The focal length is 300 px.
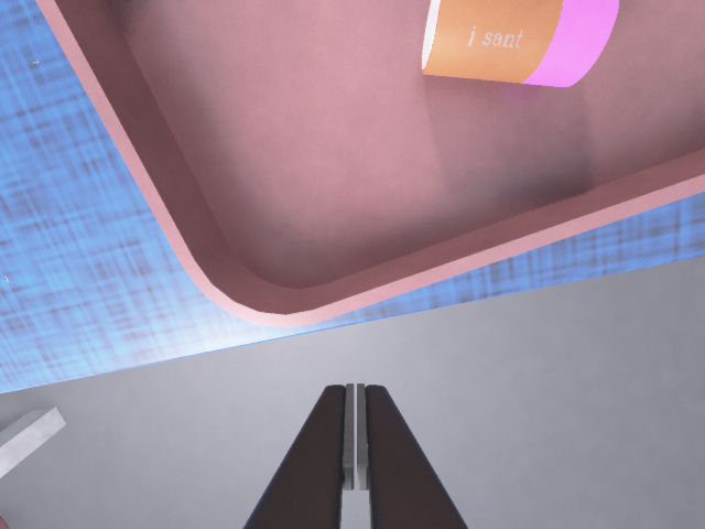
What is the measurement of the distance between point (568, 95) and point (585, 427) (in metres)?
1.326

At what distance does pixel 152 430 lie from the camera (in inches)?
44.96

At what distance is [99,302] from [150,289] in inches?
1.37

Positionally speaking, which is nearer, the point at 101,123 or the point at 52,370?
the point at 101,123

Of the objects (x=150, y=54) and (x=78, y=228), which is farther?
(x=78, y=228)

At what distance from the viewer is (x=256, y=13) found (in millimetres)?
136

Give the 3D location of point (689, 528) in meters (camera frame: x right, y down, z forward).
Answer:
(1.294, 1.014, 1.153)

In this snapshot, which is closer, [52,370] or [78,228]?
[78,228]

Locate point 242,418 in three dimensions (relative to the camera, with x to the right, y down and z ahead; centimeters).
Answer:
(-40.5, 56.7, 110.7)

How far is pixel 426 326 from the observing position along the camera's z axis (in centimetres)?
97.3

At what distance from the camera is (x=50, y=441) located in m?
1.181

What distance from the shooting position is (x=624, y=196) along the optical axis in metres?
0.124

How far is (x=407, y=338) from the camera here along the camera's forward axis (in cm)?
98.8

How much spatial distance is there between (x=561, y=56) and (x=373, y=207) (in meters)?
0.093

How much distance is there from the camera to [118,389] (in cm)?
109.7

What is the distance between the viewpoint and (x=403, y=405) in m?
1.059

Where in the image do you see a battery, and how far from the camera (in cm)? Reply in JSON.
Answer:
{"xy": [517, 39], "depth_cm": 10.8}

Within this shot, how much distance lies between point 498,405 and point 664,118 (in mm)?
1119
